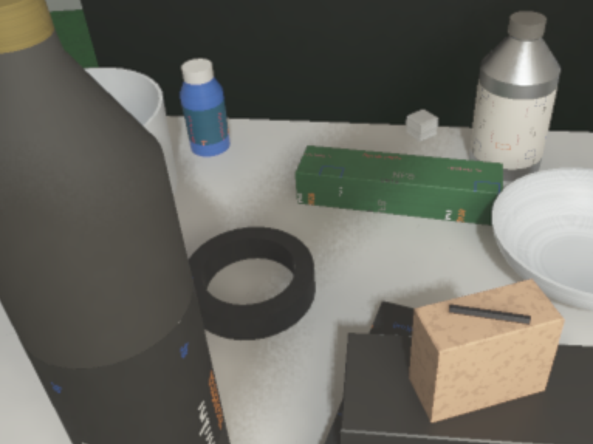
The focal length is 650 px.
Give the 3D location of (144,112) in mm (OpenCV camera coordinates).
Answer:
(-159, -115, 675)

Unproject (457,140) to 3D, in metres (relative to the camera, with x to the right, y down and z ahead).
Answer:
(0.172, -0.088, 0.692)

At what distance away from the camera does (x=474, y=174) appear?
582 mm

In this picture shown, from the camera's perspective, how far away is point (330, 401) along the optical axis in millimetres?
455

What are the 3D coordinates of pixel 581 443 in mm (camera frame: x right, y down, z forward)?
(135, 105, 310)

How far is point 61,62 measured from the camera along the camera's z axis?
242 mm

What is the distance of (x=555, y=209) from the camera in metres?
0.572

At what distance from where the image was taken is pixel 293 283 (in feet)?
1.674

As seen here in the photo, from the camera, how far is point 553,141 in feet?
2.227

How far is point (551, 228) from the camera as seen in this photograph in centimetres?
56.7

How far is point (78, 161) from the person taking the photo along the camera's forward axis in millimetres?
244

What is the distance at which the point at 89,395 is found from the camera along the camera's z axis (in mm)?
308
